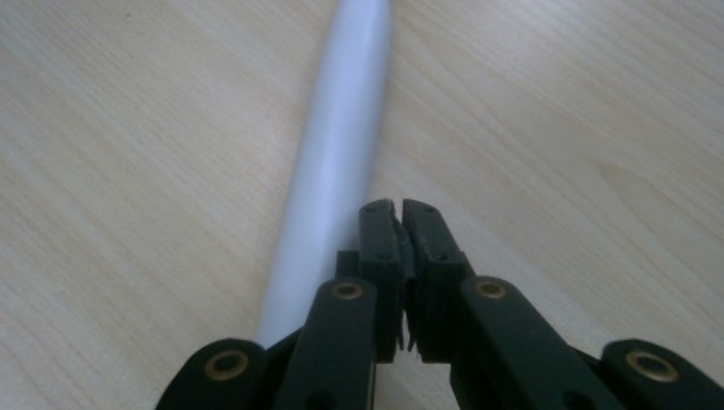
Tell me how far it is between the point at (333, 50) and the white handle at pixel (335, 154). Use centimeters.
4.7cm
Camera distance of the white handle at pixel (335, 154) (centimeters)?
12.2cm
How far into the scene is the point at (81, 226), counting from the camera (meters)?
0.123m
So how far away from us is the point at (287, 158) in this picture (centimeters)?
13.8cm
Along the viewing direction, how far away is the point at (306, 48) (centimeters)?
15.5cm
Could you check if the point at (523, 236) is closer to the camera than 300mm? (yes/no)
yes
